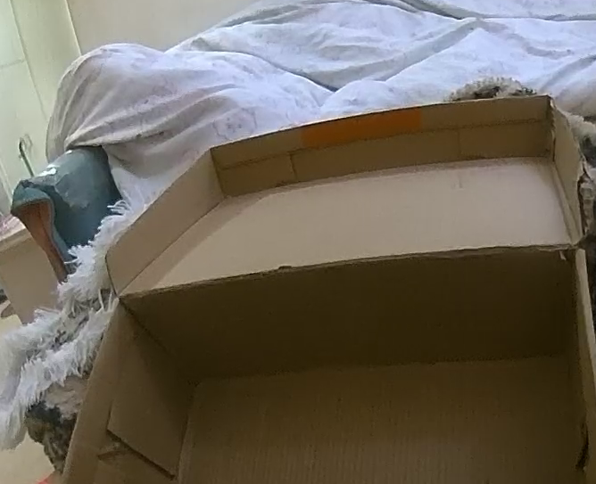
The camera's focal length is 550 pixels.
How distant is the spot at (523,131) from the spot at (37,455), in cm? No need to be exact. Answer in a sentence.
The actual distance between the spot at (37,455) and the spot at (523,131) is close to 143 centimetres.
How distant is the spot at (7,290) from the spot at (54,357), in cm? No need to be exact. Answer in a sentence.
The actual distance between the spot at (54,357) and the spot at (7,290) is close to 71 centimetres.
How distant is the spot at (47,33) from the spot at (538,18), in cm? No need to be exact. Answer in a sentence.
The actual distance between the spot at (538,18) and the spot at (47,33) is close to 324 centimetres.
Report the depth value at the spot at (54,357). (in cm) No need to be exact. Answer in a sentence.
The distance from the camera to the spot at (54,357) is 45 centimetres.
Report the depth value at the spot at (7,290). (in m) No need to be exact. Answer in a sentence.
The distance from the camera to the spot at (7,290) is 1.03 metres.
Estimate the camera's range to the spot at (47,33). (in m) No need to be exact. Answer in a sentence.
The estimated depth of the spot at (47,33) from the camera is 3.37 metres.
